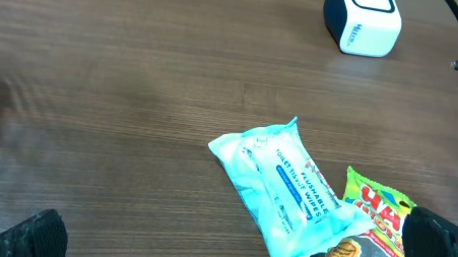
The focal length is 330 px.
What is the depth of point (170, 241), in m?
0.233
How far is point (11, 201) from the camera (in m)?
0.229
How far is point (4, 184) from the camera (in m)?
0.237
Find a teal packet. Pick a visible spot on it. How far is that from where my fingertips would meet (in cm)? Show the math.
Where the fingertips would meet: at (233, 227), depth: about 9.5 cm
Teal packet: at (304, 219), depth: about 22.1 cm
Forward = object depth - fingertip depth = 22.1 - 9.5 = 12.6 cm
Right of the fingertips: about 4.6 cm
Down from the fingertips: about 4.0 cm
Distance = sqrt(forward^2 + right^2 + down^2) = sqrt(12.6^2 + 4.6^2 + 4.0^2) = 14.0 cm
